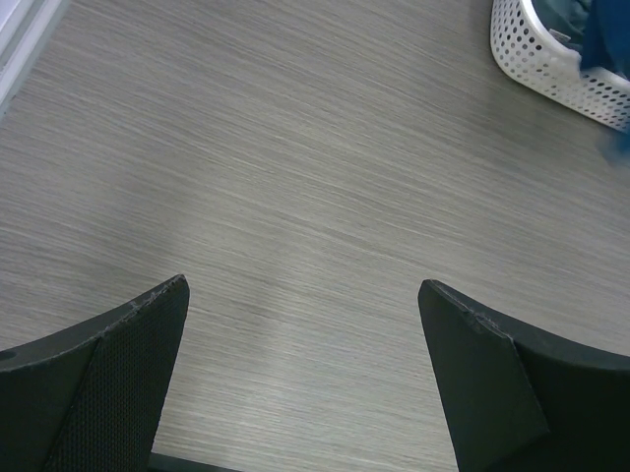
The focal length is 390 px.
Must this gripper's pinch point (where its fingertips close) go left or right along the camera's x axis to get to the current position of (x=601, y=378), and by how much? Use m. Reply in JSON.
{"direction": "right", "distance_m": 0.047}

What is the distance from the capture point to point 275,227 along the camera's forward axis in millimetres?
377

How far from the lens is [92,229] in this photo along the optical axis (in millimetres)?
333

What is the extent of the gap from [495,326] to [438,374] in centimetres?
4.2

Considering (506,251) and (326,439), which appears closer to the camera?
(326,439)

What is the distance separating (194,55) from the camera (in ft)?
1.283

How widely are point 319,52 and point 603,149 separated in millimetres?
412

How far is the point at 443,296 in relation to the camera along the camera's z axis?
0.125 m

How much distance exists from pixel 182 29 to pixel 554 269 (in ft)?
1.632

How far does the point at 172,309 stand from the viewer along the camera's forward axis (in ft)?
0.427

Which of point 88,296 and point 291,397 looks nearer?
point 88,296

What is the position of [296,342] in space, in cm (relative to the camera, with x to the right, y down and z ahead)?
(-1.8, 9.8, 36.1)

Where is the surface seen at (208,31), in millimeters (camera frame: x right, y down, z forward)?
(-113, -216, 400)

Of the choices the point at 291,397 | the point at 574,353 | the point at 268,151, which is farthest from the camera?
the point at 268,151

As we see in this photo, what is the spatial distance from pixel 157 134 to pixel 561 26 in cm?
47.3

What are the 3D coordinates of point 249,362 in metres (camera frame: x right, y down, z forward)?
(-0.059, 0.111, 0.346)

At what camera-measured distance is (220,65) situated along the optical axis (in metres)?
0.396

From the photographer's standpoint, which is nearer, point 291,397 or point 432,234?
point 291,397

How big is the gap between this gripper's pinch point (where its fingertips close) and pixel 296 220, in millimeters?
239

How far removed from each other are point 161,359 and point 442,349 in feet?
0.296

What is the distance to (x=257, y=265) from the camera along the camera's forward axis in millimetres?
365

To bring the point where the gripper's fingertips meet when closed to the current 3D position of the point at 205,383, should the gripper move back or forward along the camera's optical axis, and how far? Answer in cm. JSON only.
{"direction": "forward", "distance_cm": 18.3}

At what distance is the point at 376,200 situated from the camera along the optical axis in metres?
0.413

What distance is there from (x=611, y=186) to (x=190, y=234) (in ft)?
1.779

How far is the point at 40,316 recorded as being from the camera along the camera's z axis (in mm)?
309

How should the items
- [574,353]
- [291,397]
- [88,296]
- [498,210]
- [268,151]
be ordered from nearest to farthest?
[574,353], [88,296], [291,397], [268,151], [498,210]

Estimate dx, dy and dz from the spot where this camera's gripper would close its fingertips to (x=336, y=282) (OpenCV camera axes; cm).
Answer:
(2.3, 2.6, 23.3)
